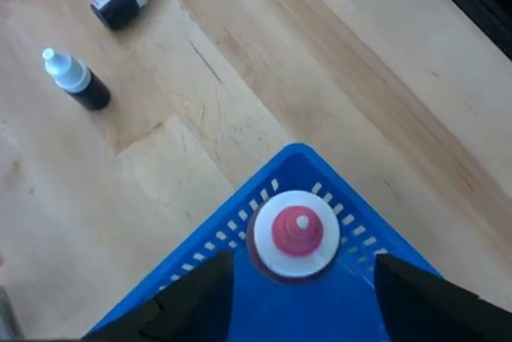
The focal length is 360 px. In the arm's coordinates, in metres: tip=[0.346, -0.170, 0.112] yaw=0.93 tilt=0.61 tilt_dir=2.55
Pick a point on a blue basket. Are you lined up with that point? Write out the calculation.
Blue basket: at (175, 267)
Where the gripper would land if it went straight down: (305, 267)
Gap right in the image ≈ -0.052 m
Gap up in the image ≈ 0.003 m
Image right, in the arm's axes = (cos(yaw), sin(yaw)) = (cos(0.93), sin(0.93)) = (0.598, 0.802)
Image up, in the arm's axes = (-sin(yaw), cos(yaw)) = (-0.802, 0.598)
Move = gap right · image right + gap up · image up = -0.052 · (0.598, 0.802) + 0.003 · (-0.802, 0.598) = (-0.034, -0.040) m
New position = tip + move = (0.346, -0.170) + (-0.034, -0.040) = (0.312, -0.210) m
Length of the move = √((-0.034)² + (-0.040)²) = 0.052 m
Lined up (within 0.02 m)? 0.052 ≥ 0.02, so no
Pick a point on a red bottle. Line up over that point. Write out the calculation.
Red bottle: at (295, 233)
Where the gripper would land if it went straight down: (305, 267)
Gap right in the image ≈ -0.003 m
Gap up in the image ≈ 0.009 m
Image right, in the arm's axes = (cos(yaw), sin(yaw)) = (cos(0.93), sin(0.93)) = (0.598, 0.802)
Image up, in the arm's axes = (-sin(yaw), cos(yaw)) = (-0.802, 0.598)
Move = gap right · image right + gap up · image up = -0.003 · (0.598, 0.802) + 0.009 · (-0.802, 0.598) = (-0.009, 0.003) m
New position = tip + move = (0.346, -0.170) + (-0.009, 0.003) = (0.337, -0.167) m
Length of the move = √((-0.009)² + 0.003²) = 0.009 m
Lined up to begin with (within 0.02 m)? 0.009 < 0.02, so yes
